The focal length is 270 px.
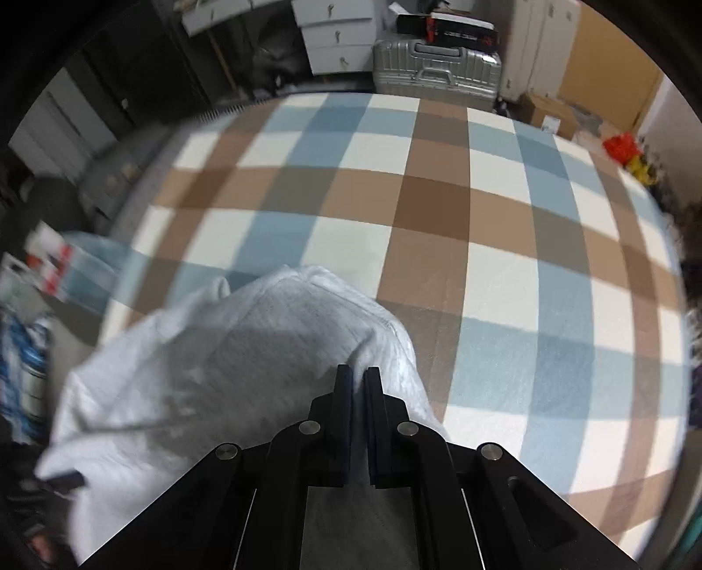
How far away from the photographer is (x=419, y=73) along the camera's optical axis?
686 millimetres

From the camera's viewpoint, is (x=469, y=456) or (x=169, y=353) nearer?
(x=469, y=456)

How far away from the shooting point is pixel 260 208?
203 mm

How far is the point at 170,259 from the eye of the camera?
0.196m

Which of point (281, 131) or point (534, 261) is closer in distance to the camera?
point (534, 261)

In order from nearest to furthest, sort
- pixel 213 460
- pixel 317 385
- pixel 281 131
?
pixel 213 460
pixel 317 385
pixel 281 131

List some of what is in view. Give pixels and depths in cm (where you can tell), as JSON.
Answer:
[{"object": "silver suitcase", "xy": [435, 70]}, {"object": "sheet", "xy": [483, 211], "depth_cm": 18.5}]

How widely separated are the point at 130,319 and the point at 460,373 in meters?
0.267

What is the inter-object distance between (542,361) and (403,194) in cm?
15.6

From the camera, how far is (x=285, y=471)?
55 mm

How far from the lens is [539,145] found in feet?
0.700

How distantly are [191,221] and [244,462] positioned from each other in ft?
0.739

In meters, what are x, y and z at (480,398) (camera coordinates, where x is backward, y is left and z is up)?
(-0.142, -0.072, -0.057)

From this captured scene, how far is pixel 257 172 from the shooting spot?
8.68 inches

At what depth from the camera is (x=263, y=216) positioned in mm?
200

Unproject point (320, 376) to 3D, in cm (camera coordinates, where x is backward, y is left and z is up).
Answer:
(-12.0, 1.7, -3.4)

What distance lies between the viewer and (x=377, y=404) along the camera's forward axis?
88mm

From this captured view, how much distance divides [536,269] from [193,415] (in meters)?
0.244
